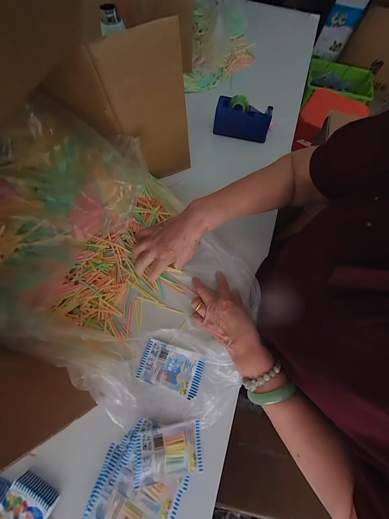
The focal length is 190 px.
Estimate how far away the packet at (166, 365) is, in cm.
34.7
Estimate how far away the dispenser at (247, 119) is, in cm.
51.9
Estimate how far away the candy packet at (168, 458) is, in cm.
30.0
